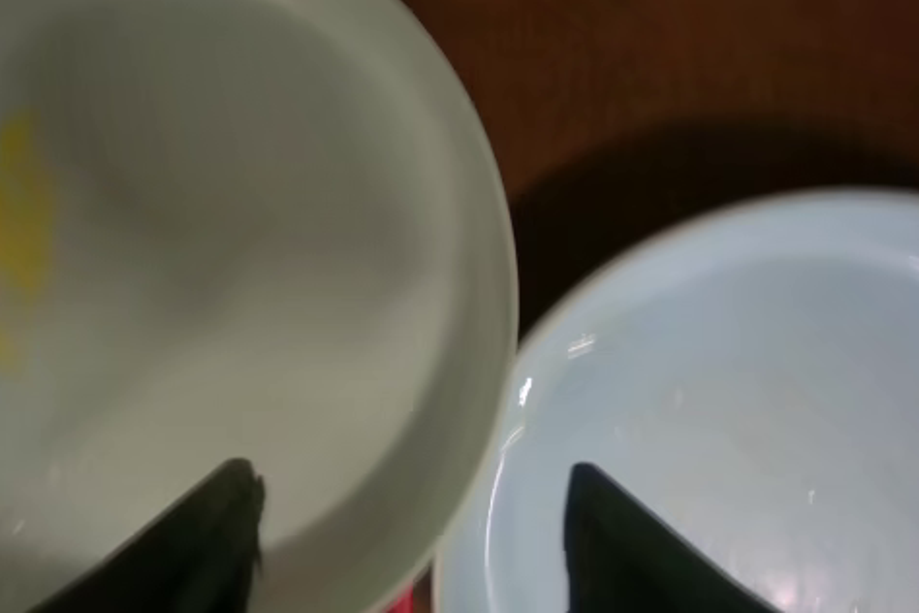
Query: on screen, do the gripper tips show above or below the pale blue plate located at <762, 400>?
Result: In the image, the gripper tips are below the pale blue plate located at <762, 400>.
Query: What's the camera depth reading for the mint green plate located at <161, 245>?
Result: In camera coordinates, the mint green plate located at <161, 245> has a depth of 16.9 centimeters.
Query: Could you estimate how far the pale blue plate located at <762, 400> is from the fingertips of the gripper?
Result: Distance from the fingertips to the pale blue plate located at <762, 400>: 12.2 centimeters.
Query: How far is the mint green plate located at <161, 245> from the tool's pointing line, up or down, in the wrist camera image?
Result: The tool-frame vertical offset from the gripper line to the mint green plate located at <161, 245> comes out to 0.5 centimeters up.
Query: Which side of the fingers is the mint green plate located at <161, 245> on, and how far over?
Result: The off-center distance of the mint green plate located at <161, 245> from the gripper centerline is 6.6 centimeters left.
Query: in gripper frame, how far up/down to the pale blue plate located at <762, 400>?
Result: In the tool frame, the vertical correction needed to align with the pale blue plate located at <762, 400> is 3.4 centimeters down.
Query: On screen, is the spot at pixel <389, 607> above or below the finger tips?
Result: The spot at pixel <389, 607> appears below the finger tips in the picture.
